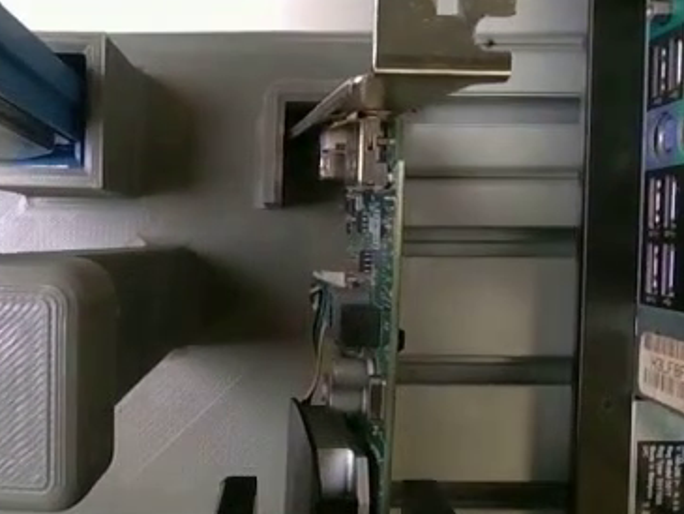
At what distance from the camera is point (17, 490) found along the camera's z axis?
0.255ft

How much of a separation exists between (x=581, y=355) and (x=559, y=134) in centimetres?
6.7

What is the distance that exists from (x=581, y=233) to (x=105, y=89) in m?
0.14

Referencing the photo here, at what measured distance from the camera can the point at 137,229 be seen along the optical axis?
216 millimetres

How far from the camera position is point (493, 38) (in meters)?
0.23

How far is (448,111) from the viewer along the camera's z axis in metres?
0.23

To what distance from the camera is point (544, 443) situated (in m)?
0.23

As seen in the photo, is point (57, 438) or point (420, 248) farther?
point (420, 248)

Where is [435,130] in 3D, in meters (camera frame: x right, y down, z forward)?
(0.028, -0.038, 0.229)

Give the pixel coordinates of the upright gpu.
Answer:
(364, 267)

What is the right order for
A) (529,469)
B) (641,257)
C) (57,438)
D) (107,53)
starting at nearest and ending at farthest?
(57,438) < (107,53) < (641,257) < (529,469)

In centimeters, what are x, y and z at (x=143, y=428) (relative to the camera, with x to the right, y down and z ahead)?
(-6.0, 5.2, 21.7)

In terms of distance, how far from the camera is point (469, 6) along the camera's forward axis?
3.94 inches

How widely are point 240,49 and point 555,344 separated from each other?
0.13m

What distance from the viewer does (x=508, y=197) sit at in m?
0.23

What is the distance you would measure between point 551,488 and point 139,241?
148 millimetres

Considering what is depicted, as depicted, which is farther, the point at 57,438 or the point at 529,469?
the point at 529,469

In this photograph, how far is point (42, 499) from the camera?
7.9cm
